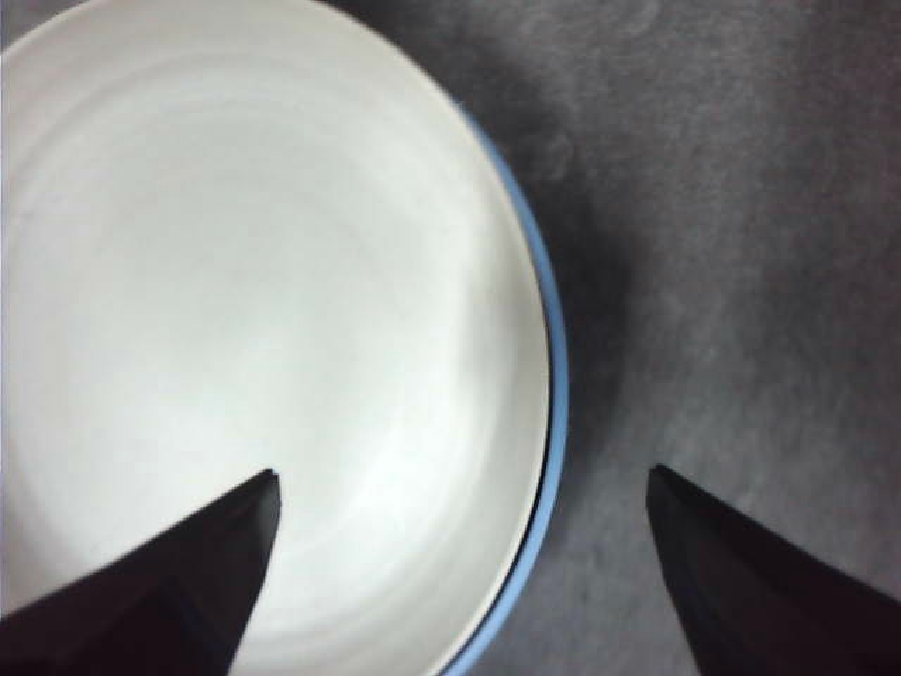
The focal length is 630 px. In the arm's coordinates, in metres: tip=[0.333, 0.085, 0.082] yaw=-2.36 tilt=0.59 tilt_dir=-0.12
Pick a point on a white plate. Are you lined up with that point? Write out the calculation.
White plate: at (254, 324)
Spot straight below the gripper: (521, 467)
Offset right in the image ≈ -0.091 m
Offset up in the image ≈ 0.039 m
Image right, in the arm's axes = (cos(yaw), sin(yaw)) = (cos(-2.36), sin(-2.36)) = (-0.710, -0.704)
Image up, in the arm's axes = (-sin(yaw), cos(yaw)) = (0.704, -0.710)
Move = offset right × image right + offset up × image up = -0.091 × (-0.710, -0.704) + 0.039 × (0.704, -0.710) = (0.092, 0.036) m
New position = tip + move = (0.333, 0.085) + (0.092, 0.036) = (0.425, 0.121) m
Length of the move = √(0.092² + 0.036²) = 0.099 m
Lined up (within 0.02 m)? 0.099 ≥ 0.02, so no
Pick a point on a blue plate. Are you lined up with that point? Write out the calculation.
Blue plate: at (552, 351)
Spot straight below the gripper: (521, 467)
Offset right in the image ≈ 0.010 m
Offset up in the image ≈ 0.028 m
Image right, in the arm's axes = (cos(yaw), sin(yaw)) = (cos(-2.36), sin(-2.36)) = (-0.710, -0.704)
Image up, in the arm's axes = (-sin(yaw), cos(yaw)) = (0.704, -0.710)
Move = offset right × image right + offset up × image up = 0.010 × (-0.710, -0.704) + 0.028 × (0.704, -0.710) = (0.013, -0.027) m
New position = tip + move = (0.333, 0.085) + (0.013, -0.027) = (0.346, 0.058) m
Length of the move = √(0.013² + (-0.027)²) = 0.030 m
Lined up (within 0.02 m)? 0.030 ≥ 0.02, so no
